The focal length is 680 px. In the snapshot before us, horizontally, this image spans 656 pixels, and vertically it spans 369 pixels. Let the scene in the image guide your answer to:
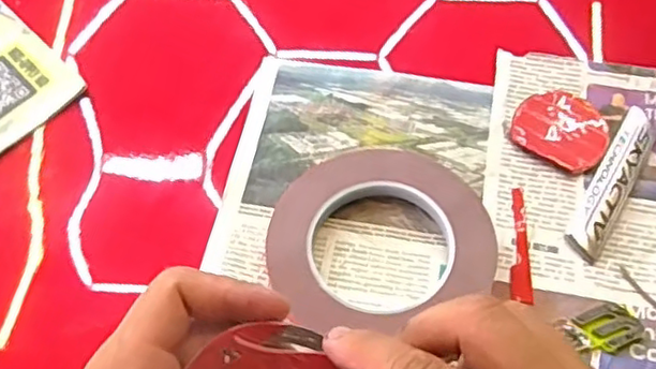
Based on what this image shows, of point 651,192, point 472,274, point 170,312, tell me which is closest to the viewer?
point 170,312

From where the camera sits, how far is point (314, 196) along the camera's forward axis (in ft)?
1.293

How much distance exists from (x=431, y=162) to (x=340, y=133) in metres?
0.061

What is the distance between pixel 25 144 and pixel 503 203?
0.305 meters

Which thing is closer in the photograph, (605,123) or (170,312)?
(170,312)

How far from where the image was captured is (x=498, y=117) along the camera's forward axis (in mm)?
431

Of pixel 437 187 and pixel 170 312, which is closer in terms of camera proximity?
pixel 170 312

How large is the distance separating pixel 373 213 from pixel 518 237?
0.084 meters

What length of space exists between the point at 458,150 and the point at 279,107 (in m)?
0.118

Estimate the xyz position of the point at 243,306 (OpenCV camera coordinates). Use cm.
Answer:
(-3.3, 4.8, 26.7)

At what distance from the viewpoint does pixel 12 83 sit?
1.508 ft

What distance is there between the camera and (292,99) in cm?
44.4

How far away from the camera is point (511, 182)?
16.19 inches

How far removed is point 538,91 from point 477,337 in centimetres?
25.0

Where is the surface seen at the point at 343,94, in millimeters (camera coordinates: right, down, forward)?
(10, -58, 443)

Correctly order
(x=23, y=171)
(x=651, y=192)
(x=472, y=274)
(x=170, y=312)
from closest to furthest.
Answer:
(x=170, y=312) → (x=472, y=274) → (x=651, y=192) → (x=23, y=171)

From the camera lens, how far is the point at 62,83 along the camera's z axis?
453mm

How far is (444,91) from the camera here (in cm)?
44.2

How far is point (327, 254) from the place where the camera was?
38.8 centimetres

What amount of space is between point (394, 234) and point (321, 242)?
0.043 m

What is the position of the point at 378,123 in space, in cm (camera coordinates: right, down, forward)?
(3.2, -3.9, 43.3)

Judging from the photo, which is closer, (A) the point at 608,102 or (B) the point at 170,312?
(B) the point at 170,312

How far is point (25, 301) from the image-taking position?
1.607 feet
